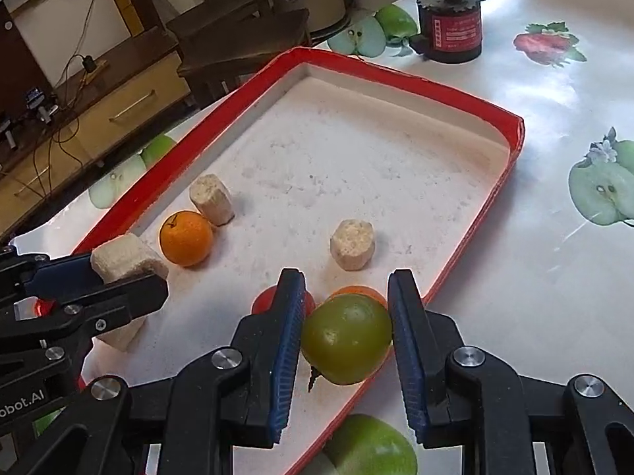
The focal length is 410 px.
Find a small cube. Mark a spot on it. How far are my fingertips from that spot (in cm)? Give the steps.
Where the fingertips would meet: pixel (346, 289), depth ~ 12.9 cm
Small cube: pixel (352, 242), depth ~ 21.8 cm
Ahead = object depth - fingertip depth = 21.8 - 12.9 = 8.9 cm
Right of the fingertips ~ 0.4 cm
Down from the fingertips ~ -0.1 cm
Total distance = sqrt(ahead**2 + right**2 + down**2) = sqrt(8.9**2 + 0.4**2 + (-0.1)**2) = 8.9 cm
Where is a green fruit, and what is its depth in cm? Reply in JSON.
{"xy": [371, 456], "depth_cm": 15.8}
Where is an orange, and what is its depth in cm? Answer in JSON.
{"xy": [184, 239], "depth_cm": 23.1}
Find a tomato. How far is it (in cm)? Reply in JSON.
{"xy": [345, 340], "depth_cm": 10.4}
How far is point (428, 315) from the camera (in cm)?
9.8
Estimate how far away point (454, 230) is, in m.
0.231
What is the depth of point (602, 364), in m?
0.159
